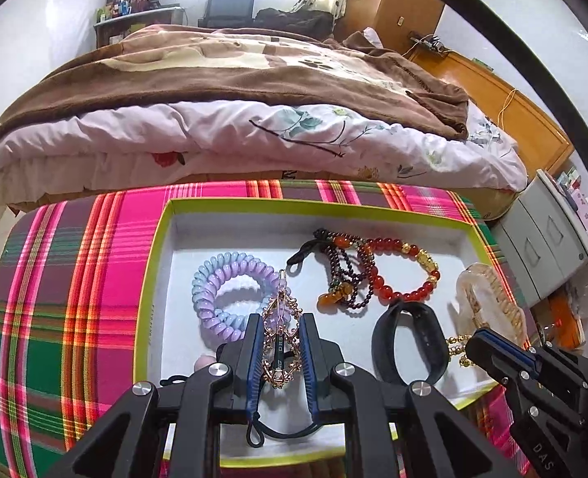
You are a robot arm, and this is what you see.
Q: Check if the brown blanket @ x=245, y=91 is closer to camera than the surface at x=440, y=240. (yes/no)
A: no
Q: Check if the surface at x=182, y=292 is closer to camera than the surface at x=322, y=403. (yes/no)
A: no
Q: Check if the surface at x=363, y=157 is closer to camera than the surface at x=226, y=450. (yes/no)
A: no
